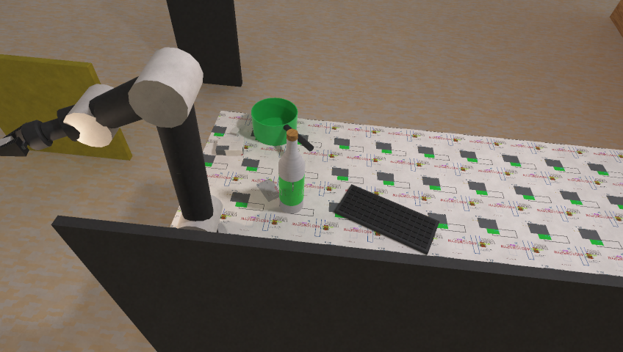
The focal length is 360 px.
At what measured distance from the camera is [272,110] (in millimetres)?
1422

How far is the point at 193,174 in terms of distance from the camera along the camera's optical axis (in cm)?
78.4

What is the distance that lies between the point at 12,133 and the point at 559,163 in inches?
66.16

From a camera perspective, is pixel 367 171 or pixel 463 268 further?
pixel 367 171

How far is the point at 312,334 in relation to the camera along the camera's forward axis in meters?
0.876

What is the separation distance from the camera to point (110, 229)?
613mm

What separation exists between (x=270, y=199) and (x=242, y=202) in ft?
0.299

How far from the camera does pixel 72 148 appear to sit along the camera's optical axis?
239.1 cm

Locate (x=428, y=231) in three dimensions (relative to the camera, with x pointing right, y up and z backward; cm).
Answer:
(35.3, -16.7, -109.6)

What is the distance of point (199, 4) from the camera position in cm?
258.2

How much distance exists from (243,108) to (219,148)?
5.456 feet

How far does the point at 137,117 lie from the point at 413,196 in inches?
33.91

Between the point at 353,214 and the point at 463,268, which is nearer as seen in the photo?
the point at 463,268

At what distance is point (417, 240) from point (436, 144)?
0.477m

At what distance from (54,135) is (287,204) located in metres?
0.605

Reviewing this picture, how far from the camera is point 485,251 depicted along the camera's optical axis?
3.533 feet

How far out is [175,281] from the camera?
28.82 inches

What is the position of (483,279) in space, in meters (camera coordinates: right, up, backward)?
(0.288, -0.173, -0.608)

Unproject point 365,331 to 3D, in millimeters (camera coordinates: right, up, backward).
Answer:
(123, -354, -827)

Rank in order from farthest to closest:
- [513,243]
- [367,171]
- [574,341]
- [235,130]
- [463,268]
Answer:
[235,130] > [367,171] > [513,243] > [574,341] > [463,268]

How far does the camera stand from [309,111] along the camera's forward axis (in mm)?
2885

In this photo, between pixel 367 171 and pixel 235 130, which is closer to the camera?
pixel 367 171

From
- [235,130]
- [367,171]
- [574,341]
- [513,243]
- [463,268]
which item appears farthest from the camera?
[235,130]
